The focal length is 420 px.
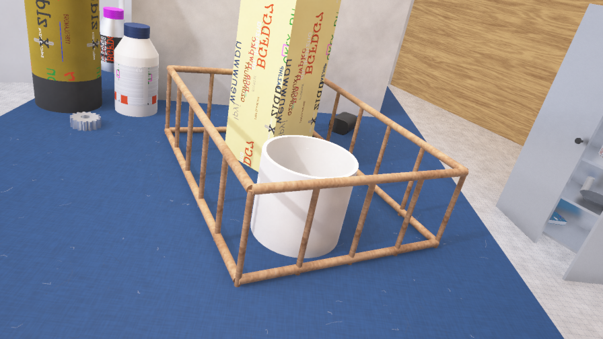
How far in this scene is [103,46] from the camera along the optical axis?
2.162 ft

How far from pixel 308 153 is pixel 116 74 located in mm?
289

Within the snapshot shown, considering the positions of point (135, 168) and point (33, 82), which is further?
point (33, 82)

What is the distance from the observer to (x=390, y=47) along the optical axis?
2.193 feet

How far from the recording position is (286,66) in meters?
0.402

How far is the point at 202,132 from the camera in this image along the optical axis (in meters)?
0.525

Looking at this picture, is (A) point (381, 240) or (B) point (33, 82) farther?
(B) point (33, 82)

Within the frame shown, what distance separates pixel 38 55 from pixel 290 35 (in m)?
0.305

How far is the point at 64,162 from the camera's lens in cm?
40.8

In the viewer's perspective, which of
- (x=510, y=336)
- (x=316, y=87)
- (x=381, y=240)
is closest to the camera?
(x=510, y=336)

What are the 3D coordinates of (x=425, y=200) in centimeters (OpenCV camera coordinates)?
(14.3, 3.5, 47.9)

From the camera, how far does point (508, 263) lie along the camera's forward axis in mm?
394

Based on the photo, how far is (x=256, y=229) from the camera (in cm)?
35.3

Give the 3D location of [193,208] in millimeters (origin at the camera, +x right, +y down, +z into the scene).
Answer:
(-98, 36, 378)

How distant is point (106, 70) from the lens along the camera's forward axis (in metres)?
0.675

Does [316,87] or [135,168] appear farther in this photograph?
[316,87]

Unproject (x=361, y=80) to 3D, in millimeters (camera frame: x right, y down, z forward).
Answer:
(98, -146, 682)

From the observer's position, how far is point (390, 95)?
0.875 meters

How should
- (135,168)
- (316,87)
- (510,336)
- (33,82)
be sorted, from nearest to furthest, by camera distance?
(510,336), (135,168), (316,87), (33,82)

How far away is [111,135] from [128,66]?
92mm

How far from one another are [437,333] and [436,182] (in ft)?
0.860

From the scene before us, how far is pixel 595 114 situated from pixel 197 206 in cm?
193.4

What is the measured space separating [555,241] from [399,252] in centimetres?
208.7
